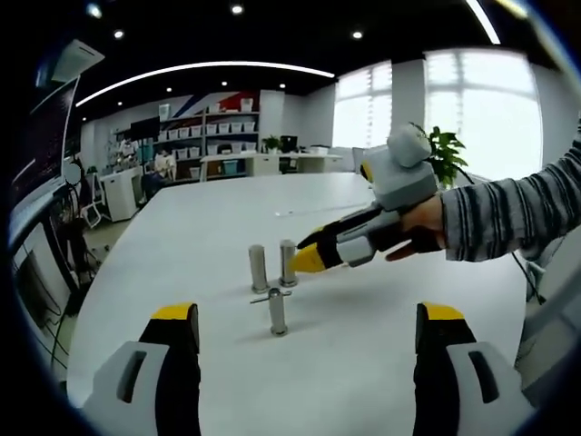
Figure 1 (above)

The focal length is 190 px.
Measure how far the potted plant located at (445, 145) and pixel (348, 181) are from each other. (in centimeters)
roughly 56.9 cm

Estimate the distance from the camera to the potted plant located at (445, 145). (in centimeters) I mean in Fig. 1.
roughly 64.8 cm

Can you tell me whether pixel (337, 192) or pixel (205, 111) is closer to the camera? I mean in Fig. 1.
pixel (337, 192)

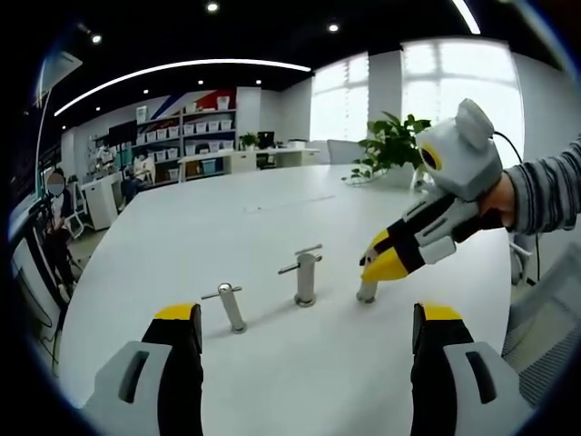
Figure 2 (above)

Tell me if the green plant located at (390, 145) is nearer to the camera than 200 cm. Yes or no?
yes

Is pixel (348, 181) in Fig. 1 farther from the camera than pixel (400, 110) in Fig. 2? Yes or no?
no

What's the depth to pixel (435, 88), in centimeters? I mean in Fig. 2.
roughly 163.2 cm

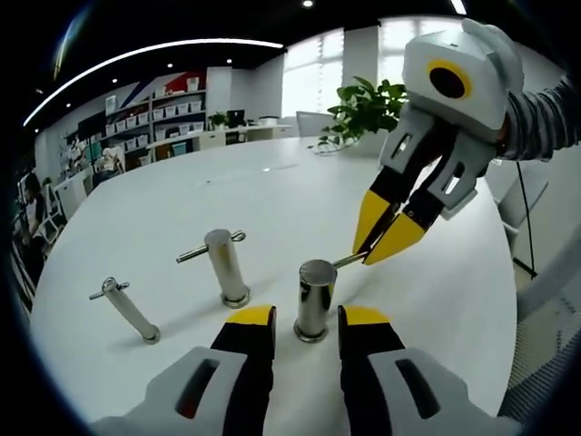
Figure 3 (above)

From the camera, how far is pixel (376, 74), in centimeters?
roughly 192.6 cm

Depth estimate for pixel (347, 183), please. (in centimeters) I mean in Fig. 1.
roughly 95.6 cm

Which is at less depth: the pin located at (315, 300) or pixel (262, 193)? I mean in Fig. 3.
the pin located at (315, 300)

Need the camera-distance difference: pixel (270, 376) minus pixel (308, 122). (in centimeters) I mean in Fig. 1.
roughly -485.6 cm

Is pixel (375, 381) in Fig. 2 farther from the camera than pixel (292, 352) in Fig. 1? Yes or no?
no

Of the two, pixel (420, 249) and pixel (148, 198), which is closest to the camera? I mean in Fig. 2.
pixel (420, 249)

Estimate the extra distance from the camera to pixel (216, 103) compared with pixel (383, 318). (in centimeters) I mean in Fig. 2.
roughly 378.3 cm

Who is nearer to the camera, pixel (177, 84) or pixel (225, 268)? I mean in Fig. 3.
pixel (225, 268)

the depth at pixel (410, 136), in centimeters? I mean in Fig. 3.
roughly 11.8 cm

